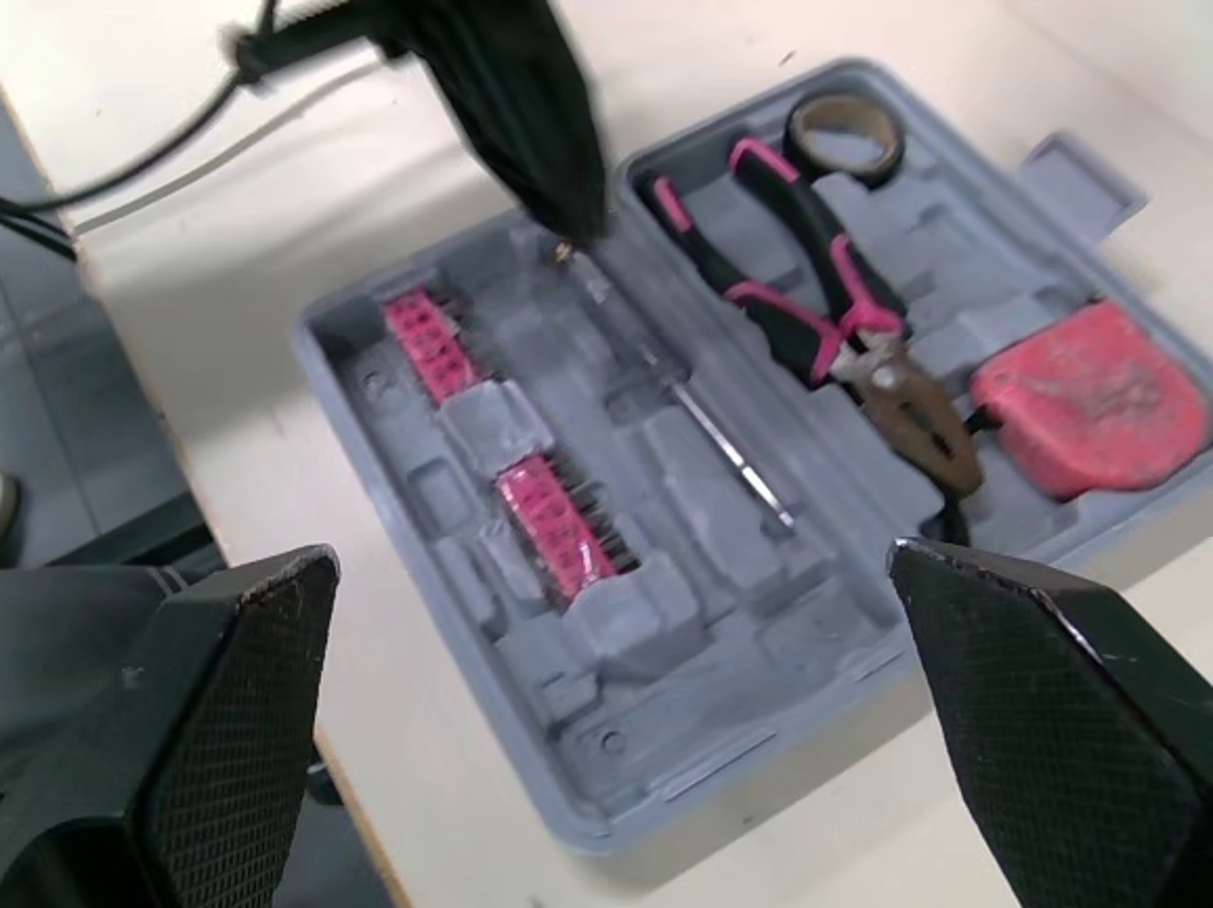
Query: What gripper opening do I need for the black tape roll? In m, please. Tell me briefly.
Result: 0.045 m or so.
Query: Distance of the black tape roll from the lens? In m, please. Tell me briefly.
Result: 0.315 m.
